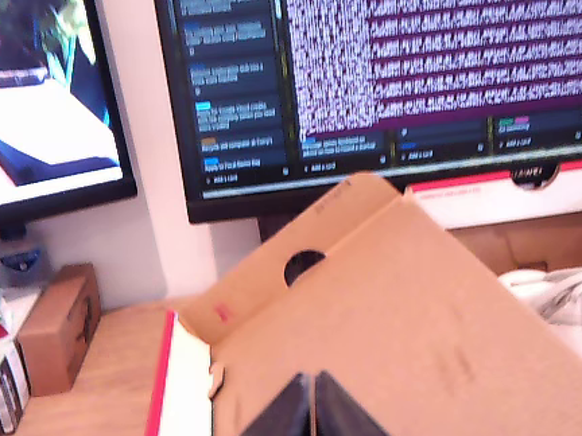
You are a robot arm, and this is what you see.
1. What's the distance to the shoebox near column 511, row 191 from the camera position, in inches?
19.1 inches.
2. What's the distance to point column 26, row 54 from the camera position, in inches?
19.1 inches.
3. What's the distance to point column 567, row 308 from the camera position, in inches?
12.4 inches.
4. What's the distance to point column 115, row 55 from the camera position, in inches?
21.7 inches.
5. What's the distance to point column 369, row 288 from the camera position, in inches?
15.0 inches.
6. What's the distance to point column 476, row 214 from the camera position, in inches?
19.2 inches.
